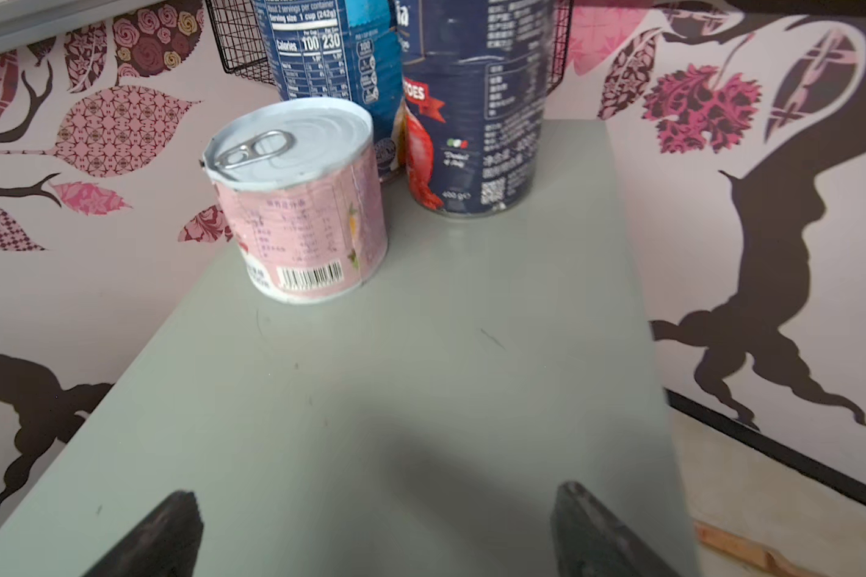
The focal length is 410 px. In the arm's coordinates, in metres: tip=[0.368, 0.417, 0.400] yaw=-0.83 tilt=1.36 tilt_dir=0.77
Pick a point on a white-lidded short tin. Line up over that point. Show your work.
White-lidded short tin: pixel (290, 168)
Where the gripper would land: (384, 563)
Offset right in the image ≈ -0.027 m
Offset up in the image ≈ 0.110 m
Image right, in the arm's axes = (cos(yaw), sin(yaw)) = (cos(-0.83), sin(-0.83)) = (0.675, -0.738)
Image up, in the arm's axes = (-sin(yaw), cos(yaw)) = (0.738, 0.675)
Move = offset right × image right + offset up × image up = -0.027 × (0.675, -0.738) + 0.110 × (0.738, 0.675) = (0.063, 0.094) m
Goal = tip + move = (0.368, 0.417) + (0.063, 0.094) = (0.431, 0.511) m
Distance to move = √(0.063² + 0.094²) = 0.113 m
Lined up to begin with (within 0.02 m)? 0.113 ≥ 0.02, so no
